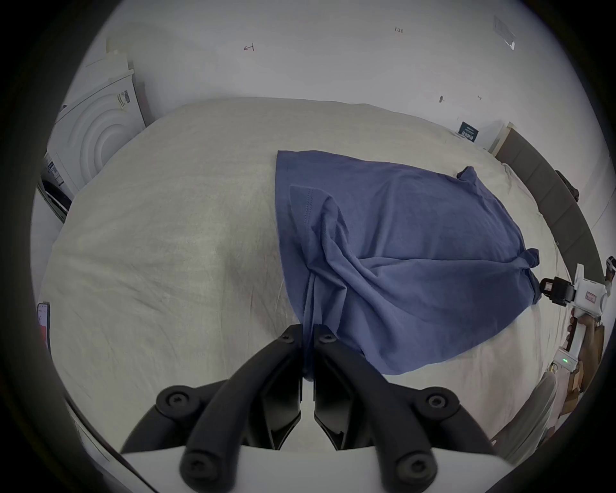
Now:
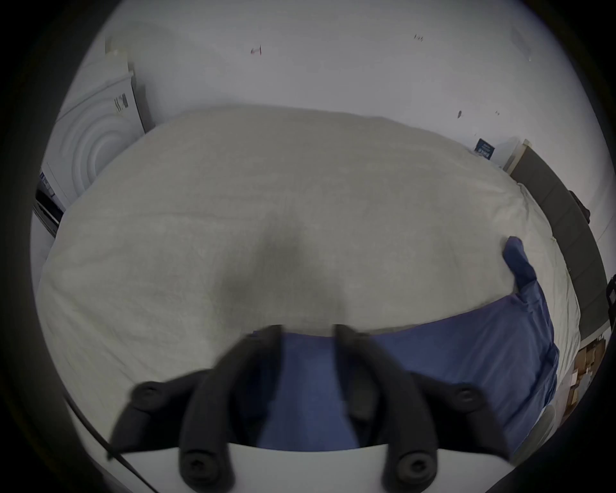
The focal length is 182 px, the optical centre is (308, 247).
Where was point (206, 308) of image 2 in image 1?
[215, 230]
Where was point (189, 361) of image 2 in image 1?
[198, 269]
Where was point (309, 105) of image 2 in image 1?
[298, 96]
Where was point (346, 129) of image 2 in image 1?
[329, 114]
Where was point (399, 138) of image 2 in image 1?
[378, 121]
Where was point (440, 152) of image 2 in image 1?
[417, 132]
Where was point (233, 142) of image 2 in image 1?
[233, 127]
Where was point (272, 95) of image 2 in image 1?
[265, 88]
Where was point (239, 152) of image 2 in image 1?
[239, 134]
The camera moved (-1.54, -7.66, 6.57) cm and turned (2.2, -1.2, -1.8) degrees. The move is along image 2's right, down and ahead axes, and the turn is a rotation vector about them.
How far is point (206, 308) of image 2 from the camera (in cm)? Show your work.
Same point in image 1: (215, 230)
Lens distortion: too large to triangulate
Estimated depth ≈ 15.3 cm
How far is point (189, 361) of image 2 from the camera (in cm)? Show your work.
Same point in image 1: (198, 269)
Lens distortion: too large to triangulate
Estimated depth ≈ 12.3 cm
